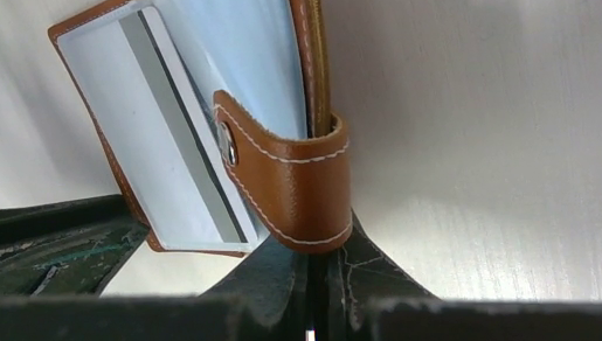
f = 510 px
Note to self: check how much farther point [142, 64] is from the camera than point [580, 271]. Measure in inches. Just the number. -> 1.2
What distance separates point [580, 271] from point [232, 82]? Measure in inches. Just the number. -> 4.1
I want the one farther from the camera, point [483, 296] or point [535, 206]. -> point [483, 296]
Which one is more distant from the lens: point [279, 157] or point [232, 82]? -> point [232, 82]
What's the as-the-crow-flies distance from point [483, 296] to point [535, 206]? Measure in inches. Just the number. -> 1.5
Could you work out the distance between point [142, 64] and point [279, 157]? Measure in inches. Just the number. -> 3.4
Does point [292, 286] fall at a range of less than 1 inch from the camera? -> no
